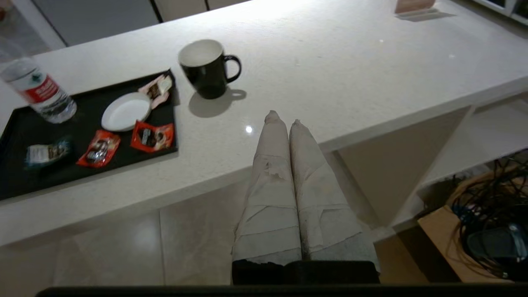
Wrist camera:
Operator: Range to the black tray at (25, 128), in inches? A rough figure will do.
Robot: 22
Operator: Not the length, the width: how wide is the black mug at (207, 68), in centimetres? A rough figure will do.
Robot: 11
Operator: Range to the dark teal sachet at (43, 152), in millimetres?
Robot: 485
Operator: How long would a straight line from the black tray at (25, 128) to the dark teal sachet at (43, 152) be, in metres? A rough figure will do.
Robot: 0.13
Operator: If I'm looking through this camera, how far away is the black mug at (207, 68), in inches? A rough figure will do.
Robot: 19
